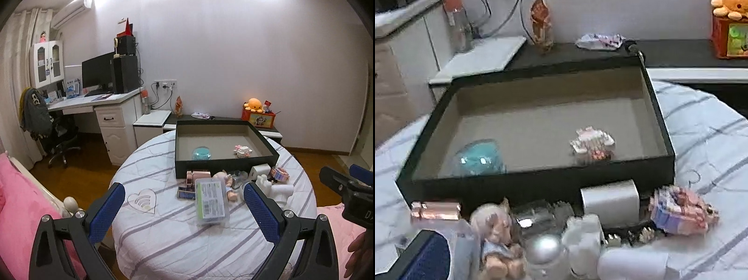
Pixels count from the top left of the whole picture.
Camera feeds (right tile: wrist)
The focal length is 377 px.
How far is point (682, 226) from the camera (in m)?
0.306
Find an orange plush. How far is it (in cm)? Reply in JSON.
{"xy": [739, 0], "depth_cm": 120.9}
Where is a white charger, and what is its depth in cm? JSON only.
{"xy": [611, 203], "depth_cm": 32.4}
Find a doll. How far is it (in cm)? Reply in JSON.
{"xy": [499, 242], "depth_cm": 30.1}
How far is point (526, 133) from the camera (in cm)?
47.9
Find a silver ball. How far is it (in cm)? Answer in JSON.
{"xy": [548, 256], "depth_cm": 28.0}
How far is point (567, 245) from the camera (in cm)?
26.9
